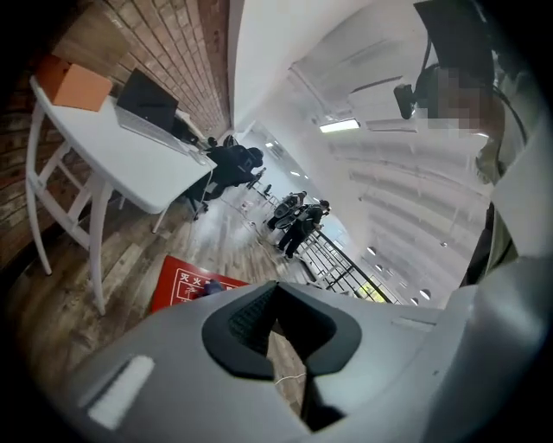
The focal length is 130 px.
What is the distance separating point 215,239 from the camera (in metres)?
1.489

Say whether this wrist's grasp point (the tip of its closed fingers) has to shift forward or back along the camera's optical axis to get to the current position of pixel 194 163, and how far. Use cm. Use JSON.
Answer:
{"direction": "forward", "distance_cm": 33.6}

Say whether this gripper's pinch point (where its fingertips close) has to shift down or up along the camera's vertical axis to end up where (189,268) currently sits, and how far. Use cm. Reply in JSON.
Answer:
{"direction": "down", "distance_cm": 9.7}

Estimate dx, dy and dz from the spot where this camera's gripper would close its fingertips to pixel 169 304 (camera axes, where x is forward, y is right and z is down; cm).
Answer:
(11.2, -25.6, 14.8)

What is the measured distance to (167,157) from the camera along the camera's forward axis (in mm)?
283

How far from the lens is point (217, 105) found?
51.59 inches

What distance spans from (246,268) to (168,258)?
1306mm

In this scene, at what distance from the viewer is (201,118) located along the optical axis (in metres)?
1.284

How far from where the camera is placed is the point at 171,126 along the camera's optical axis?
0.446 meters

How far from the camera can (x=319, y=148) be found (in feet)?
12.680

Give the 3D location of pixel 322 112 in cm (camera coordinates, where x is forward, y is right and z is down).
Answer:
(238.5, 107.0, -241.9)

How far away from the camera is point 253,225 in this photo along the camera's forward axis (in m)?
2.981

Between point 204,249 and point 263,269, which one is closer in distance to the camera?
point 204,249

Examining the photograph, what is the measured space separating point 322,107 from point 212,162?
2.810 m

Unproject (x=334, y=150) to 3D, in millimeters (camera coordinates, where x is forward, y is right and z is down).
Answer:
(3961, 2033, -2348)

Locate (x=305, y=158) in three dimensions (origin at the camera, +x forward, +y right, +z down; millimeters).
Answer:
(4082, 998, -2028)

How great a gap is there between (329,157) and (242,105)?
3360 millimetres

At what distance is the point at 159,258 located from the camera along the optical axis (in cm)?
73.7

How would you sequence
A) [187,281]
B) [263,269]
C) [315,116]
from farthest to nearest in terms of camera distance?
[315,116], [263,269], [187,281]

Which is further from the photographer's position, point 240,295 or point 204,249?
point 204,249

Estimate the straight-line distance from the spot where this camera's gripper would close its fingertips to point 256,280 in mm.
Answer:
1513

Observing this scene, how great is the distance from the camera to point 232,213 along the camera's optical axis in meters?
2.606

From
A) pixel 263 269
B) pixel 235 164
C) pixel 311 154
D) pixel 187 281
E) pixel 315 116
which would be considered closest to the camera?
pixel 187 281

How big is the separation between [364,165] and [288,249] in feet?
11.032

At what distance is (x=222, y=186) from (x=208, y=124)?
119.5 centimetres

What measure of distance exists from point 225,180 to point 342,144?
3.793m

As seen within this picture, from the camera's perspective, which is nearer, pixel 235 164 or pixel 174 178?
pixel 174 178
